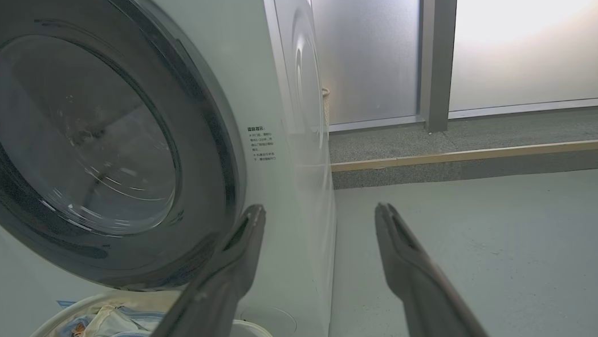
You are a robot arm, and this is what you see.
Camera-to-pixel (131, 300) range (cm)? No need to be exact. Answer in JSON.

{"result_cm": 52}

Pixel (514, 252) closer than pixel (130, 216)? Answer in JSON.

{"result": false}

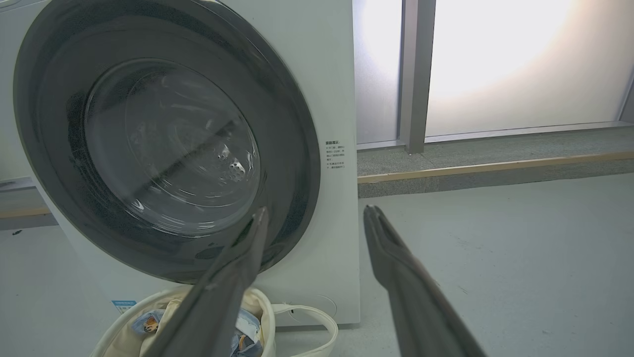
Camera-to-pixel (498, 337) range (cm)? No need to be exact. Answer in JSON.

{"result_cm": 54}

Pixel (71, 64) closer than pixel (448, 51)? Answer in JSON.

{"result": true}

